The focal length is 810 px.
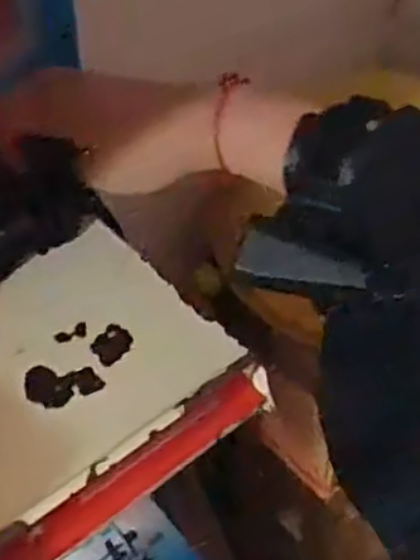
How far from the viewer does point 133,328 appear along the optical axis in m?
0.414

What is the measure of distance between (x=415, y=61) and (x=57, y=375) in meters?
0.674

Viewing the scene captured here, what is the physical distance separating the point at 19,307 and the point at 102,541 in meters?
0.265

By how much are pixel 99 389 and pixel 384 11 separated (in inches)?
27.52

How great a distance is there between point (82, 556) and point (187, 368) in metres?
0.293

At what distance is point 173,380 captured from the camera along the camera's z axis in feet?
1.254

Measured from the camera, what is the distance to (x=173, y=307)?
0.424 m

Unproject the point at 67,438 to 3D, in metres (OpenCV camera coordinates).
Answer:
(-0.065, 0.073, 0.367)

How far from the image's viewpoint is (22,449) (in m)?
0.366

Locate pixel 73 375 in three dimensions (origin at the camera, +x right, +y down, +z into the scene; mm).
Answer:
(-66, 47, 393)

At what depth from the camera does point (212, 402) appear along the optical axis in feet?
1.260

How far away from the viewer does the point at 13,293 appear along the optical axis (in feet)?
1.409

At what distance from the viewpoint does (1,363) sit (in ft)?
1.311

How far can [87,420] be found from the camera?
37.3 centimetres

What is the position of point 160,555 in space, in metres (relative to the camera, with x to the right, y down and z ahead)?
(-0.039, 0.215, 0.614)

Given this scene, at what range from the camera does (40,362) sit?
15.73 inches
